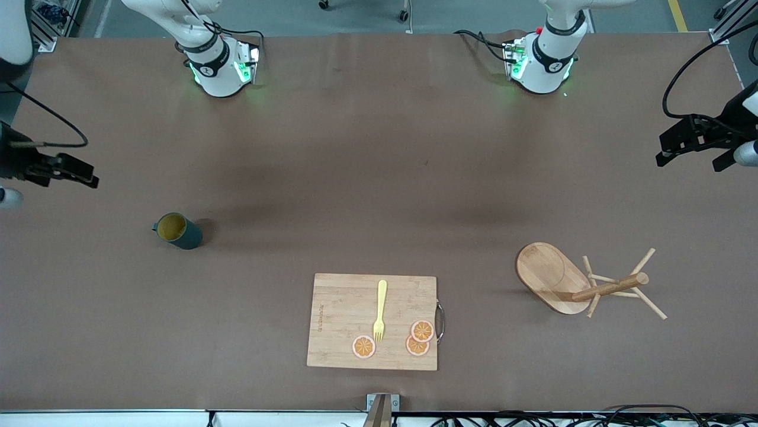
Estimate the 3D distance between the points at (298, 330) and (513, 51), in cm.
111.5
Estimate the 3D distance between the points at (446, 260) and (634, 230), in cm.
54.5
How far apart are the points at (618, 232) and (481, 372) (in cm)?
56.1
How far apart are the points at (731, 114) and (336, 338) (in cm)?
88.0
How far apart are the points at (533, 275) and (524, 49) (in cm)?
72.1
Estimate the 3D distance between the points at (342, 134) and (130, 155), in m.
0.67
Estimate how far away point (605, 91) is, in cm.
127.7
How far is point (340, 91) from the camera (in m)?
1.28
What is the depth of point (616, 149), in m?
1.20
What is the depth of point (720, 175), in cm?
116.0
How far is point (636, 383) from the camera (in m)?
0.97
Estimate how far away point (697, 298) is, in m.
1.03
